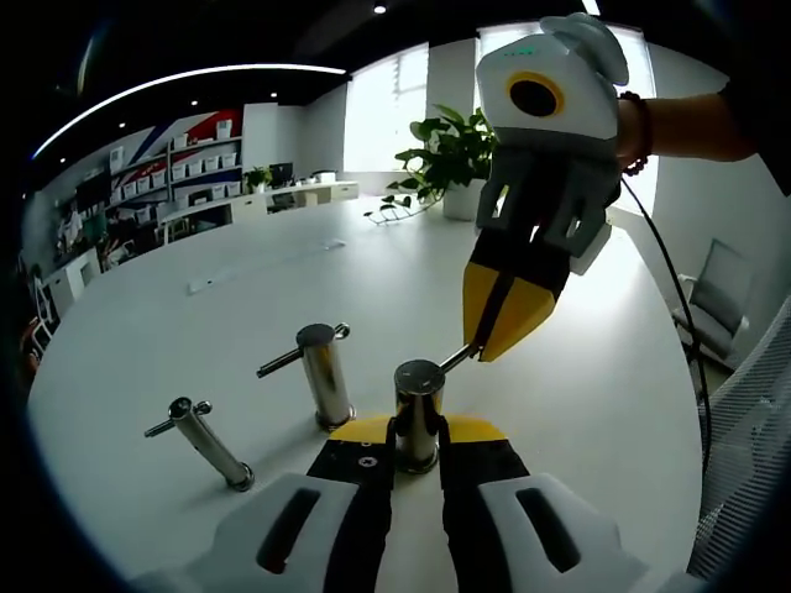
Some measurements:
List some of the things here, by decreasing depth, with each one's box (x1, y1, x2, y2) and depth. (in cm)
white storage box: [204, 156, 220, 172]; 321.2 cm
white storage box: [216, 120, 232, 140]; 313.9 cm
black computer monitor: [269, 163, 293, 188]; 304.1 cm
green potted plant: [243, 167, 272, 193]; 252.2 cm
green potted plant: [388, 105, 497, 220]; 62.3 cm

